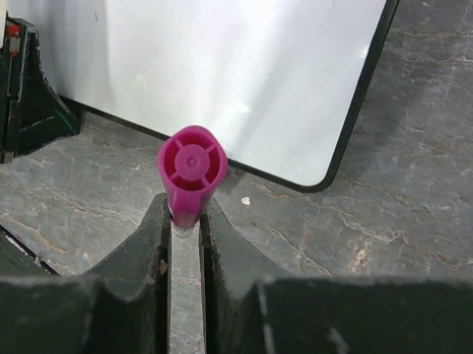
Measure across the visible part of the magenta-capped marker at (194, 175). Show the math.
Actual size ≈ 1.4 cm
Endpoints: (163, 184), (227, 166)
Size in the image = sqrt((227 - 163)^2 + (184 - 166)^2) = 66 px
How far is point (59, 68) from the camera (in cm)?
33.6
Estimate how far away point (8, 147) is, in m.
0.28
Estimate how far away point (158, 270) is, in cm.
8.6
